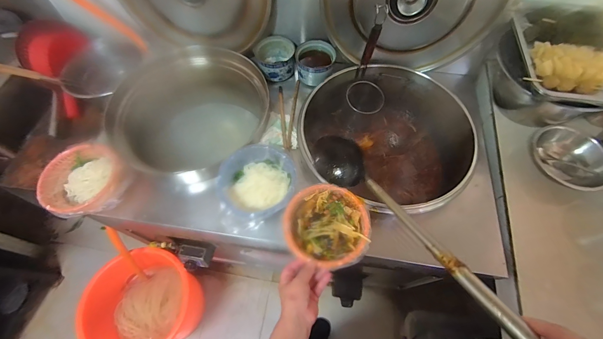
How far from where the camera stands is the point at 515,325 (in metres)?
0.335

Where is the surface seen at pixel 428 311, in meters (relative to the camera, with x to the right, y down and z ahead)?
(0.513, 0.572, 1.128)

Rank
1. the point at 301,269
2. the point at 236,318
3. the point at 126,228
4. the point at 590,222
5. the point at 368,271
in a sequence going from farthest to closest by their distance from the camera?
the point at 236,318, the point at 368,271, the point at 126,228, the point at 590,222, the point at 301,269

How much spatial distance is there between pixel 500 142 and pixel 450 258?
577 millimetres

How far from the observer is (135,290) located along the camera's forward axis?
1212 millimetres

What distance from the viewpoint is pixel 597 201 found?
72.4 cm

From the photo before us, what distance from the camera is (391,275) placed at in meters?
1.055

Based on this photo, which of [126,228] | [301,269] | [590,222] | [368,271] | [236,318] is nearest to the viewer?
[301,269]

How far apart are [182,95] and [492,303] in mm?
1007

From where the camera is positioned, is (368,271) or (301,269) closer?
(301,269)

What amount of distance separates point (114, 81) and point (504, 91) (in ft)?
4.542

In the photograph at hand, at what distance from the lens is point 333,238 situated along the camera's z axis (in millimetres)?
598

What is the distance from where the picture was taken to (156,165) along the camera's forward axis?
3.055 feet

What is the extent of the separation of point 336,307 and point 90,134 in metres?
1.292

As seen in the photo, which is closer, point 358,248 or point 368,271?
point 358,248

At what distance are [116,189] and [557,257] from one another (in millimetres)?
1143

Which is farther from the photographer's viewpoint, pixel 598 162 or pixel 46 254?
pixel 46 254

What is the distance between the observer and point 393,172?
0.842m

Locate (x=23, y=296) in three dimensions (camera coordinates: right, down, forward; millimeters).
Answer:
(-1256, 575, 1265)

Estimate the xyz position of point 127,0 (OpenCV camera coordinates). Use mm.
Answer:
(-534, -520, 861)

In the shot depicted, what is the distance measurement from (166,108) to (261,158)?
0.462 meters

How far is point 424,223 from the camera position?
733 millimetres

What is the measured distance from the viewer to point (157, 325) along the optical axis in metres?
1.173
